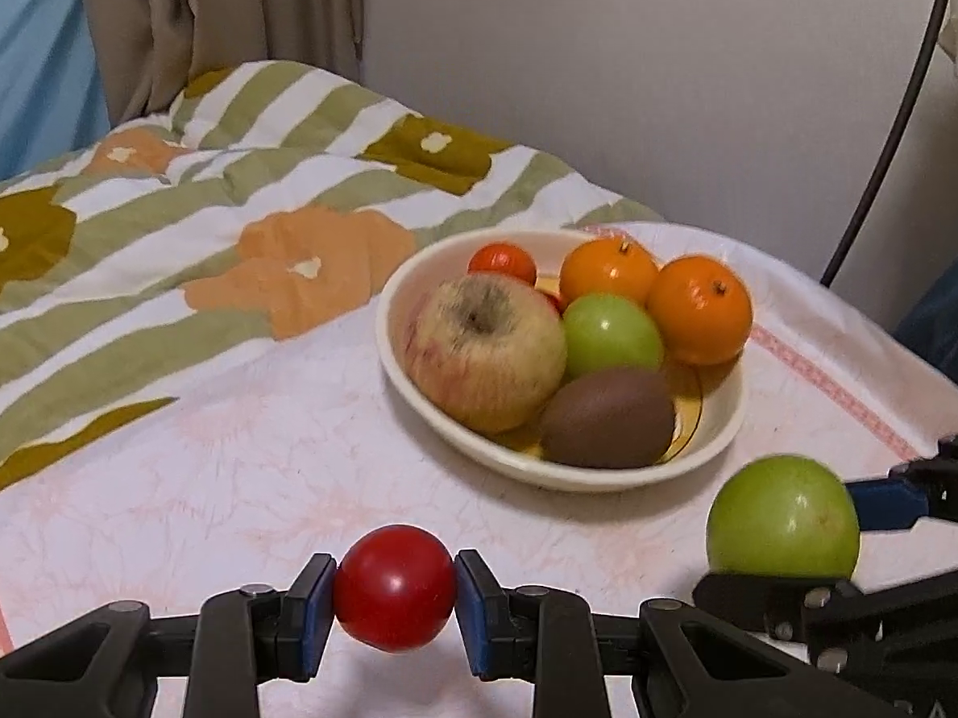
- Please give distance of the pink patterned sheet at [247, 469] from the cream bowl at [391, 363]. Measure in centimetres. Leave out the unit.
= 8.5
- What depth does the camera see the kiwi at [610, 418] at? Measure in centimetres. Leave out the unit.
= 24.4
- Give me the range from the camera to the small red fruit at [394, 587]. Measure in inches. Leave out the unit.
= 5.5
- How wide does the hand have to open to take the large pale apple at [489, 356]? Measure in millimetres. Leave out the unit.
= 72
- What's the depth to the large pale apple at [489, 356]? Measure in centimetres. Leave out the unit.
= 24.6
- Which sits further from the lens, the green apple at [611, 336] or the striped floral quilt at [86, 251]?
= striped floral quilt
